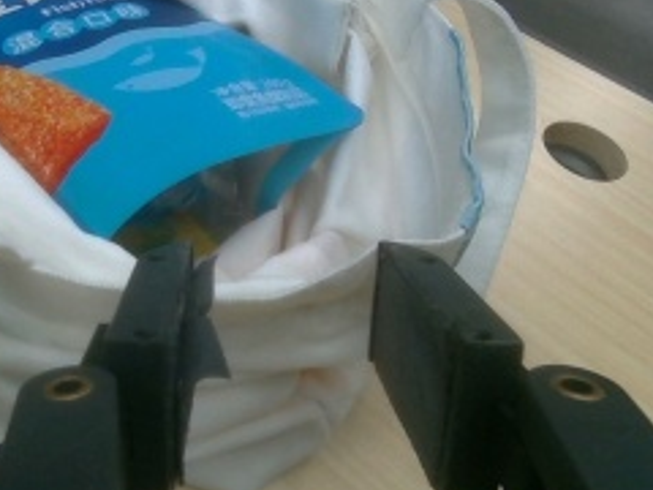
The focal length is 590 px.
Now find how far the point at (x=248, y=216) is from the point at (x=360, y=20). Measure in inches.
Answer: Roughly 3.3 in.
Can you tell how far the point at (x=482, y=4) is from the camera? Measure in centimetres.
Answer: It's roughly 21.6 cm from the lens.
